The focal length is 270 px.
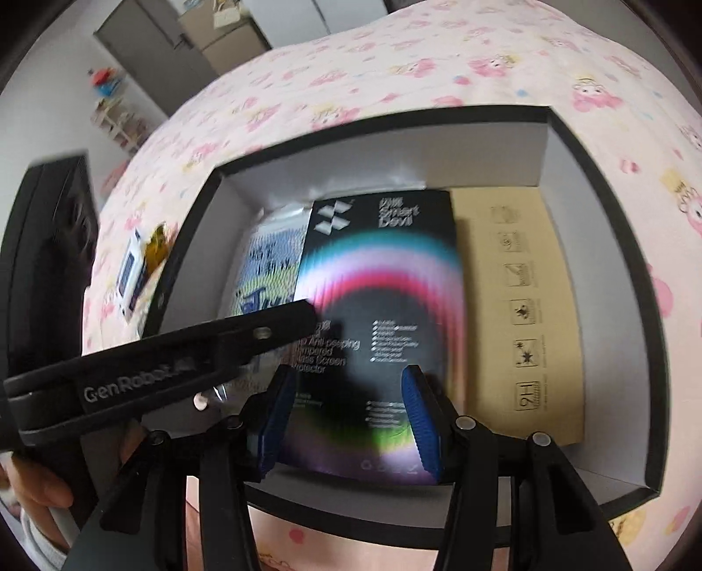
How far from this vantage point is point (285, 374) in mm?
108

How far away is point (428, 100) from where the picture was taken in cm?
29.2

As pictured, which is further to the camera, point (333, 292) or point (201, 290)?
point (201, 290)

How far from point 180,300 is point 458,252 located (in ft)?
0.67

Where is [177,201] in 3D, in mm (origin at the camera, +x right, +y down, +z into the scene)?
(-326, -189, 417)

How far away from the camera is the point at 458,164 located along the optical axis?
0.607 ft

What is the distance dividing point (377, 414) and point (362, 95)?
1.498 feet

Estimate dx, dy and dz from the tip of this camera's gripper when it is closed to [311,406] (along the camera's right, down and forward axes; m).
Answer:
(-0.021, 0.021, 0.009)

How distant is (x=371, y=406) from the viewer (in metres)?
0.13

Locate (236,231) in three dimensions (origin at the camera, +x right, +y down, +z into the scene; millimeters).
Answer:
(-111, -69, 249)

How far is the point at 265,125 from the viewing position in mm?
408

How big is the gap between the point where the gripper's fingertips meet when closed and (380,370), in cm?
1.7

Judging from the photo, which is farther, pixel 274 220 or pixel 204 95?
pixel 204 95

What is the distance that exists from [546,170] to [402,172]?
12.6 centimetres

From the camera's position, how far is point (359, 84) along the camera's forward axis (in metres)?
0.38

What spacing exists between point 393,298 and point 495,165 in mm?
147

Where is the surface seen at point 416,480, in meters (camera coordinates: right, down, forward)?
(0.033, 0.087, 0.107)

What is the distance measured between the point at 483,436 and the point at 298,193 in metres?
0.24

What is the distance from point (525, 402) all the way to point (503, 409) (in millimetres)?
16

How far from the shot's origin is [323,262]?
0.17 metres

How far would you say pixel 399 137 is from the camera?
173 mm

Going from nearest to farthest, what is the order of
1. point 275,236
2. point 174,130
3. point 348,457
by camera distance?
point 348,457, point 275,236, point 174,130

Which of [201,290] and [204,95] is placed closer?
[201,290]

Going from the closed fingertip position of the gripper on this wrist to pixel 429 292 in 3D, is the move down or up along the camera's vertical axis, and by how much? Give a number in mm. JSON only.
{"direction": "up", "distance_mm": 41}

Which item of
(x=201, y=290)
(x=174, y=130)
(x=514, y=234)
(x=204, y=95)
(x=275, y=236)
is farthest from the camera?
(x=204, y=95)

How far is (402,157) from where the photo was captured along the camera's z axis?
18.9cm

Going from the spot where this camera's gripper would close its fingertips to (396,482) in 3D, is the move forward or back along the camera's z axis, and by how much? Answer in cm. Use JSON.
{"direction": "back", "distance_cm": 2.0}
